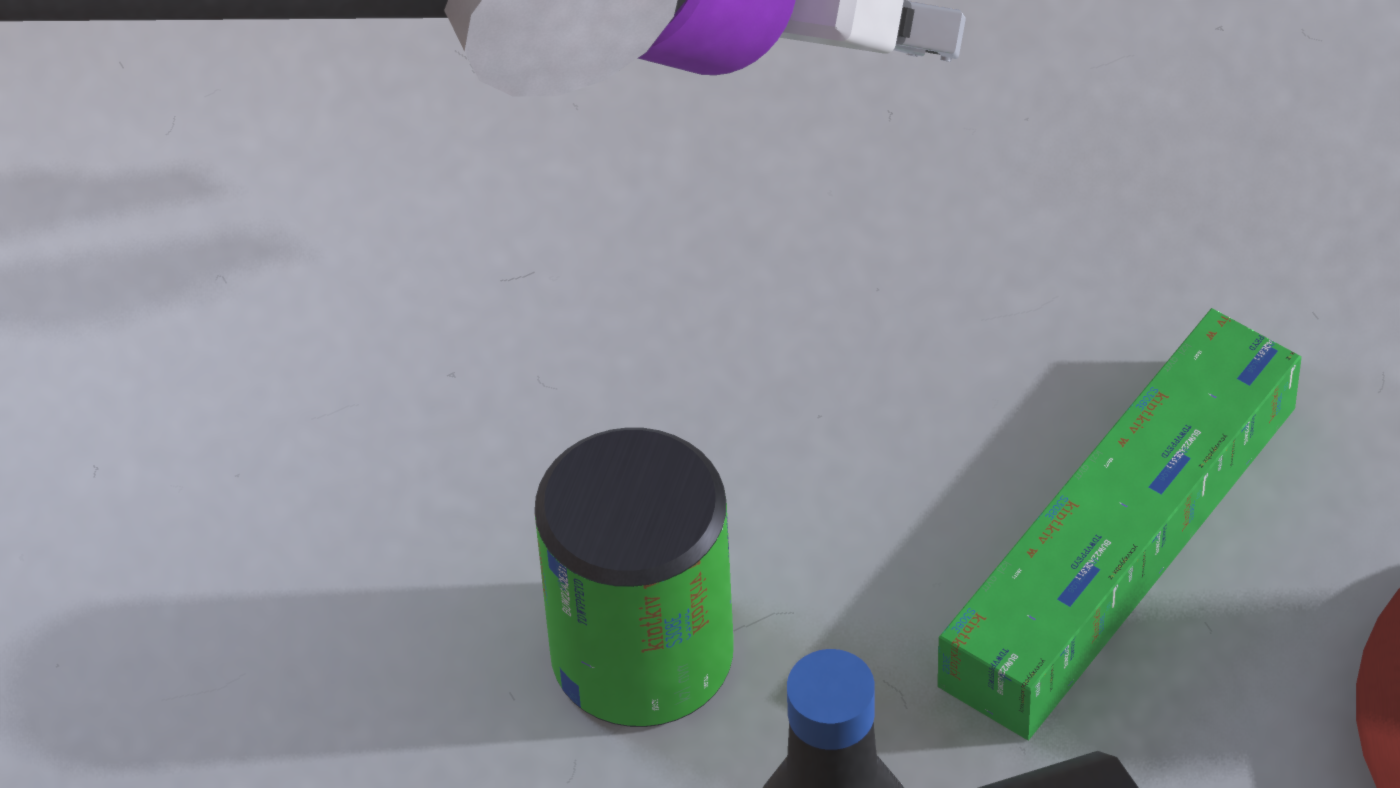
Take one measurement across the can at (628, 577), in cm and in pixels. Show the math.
Physical span ≈ 7.2 cm
Endpoints: (543, 587), (729, 566)
Apparent span = √((729 − 543)² + (587 − 566)²) = 187 px
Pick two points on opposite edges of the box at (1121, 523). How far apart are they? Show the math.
Physical span ≈ 5.4 cm
Endpoints: (1068, 480), (1170, 562)
Apparent span = √((1170 − 1068)² + (562 − 480)²) = 131 px
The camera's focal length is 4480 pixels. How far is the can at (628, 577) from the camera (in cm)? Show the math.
Distance from the camera = focal length × physical span / apparent span = 4480 × 7.2 / 187 = 172.5 cm
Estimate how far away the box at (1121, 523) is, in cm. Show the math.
Distance from the camera = focal length × physical span / apparent span = 4480 × 5.4 / 131 = 184.7 cm
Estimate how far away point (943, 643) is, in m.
1.769
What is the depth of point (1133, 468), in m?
1.812
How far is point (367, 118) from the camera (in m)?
1.983
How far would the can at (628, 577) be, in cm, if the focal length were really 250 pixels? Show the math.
Distance from the camera = focal length × physical span / apparent span = 250 × 7.2 / 187 = 9.6 cm
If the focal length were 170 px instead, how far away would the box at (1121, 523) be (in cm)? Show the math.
Distance from the camera = focal length × physical span / apparent span = 170 × 5.4 / 131 = 7.0 cm
